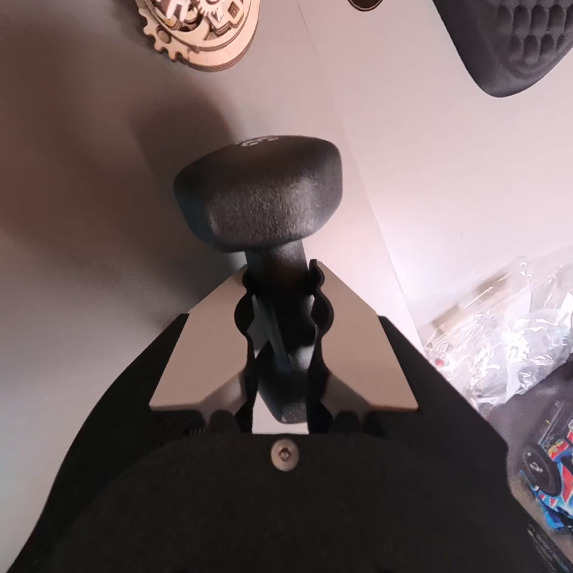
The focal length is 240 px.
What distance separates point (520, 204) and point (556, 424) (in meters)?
0.316

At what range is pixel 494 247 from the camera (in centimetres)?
28.0

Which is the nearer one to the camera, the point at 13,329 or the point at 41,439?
the point at 13,329

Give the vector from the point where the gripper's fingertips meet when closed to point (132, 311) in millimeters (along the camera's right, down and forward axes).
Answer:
(-105, 31, 10)

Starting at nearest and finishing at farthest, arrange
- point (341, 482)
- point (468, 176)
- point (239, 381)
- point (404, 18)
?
1. point (341, 482)
2. point (239, 381)
3. point (404, 18)
4. point (468, 176)

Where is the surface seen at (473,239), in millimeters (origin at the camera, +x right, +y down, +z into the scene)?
(209, -52, 269)

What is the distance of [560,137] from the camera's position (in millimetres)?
239

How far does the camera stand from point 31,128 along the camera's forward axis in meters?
0.115

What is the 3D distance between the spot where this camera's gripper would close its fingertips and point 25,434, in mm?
243

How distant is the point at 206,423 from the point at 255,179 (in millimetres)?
77

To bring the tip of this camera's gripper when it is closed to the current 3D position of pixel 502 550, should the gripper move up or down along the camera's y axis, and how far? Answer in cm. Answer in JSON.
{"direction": "down", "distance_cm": 5.7}

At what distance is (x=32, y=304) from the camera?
14.8 centimetres

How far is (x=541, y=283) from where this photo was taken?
0.310 metres

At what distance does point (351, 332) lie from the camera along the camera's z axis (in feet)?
0.278

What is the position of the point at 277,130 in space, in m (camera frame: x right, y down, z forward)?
(-0.005, -0.088, 0.135)

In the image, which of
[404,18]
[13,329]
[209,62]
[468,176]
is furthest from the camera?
[468,176]

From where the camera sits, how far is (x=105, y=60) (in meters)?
0.110

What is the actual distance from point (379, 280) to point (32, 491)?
0.353 meters

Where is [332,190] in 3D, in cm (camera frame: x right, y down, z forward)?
(1.8, -3.7, 9.3)

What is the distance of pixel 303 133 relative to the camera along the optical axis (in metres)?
0.138

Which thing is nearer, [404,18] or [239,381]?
[239,381]

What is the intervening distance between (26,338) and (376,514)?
0.712 feet

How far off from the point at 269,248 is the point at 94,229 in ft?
0.359

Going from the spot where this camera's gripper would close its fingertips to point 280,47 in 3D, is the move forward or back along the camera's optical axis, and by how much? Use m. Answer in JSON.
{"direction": "back", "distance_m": 0.033}

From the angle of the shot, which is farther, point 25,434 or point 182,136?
point 25,434

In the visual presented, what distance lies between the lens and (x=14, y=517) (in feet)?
0.729

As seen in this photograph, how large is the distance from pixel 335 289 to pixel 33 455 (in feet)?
0.924
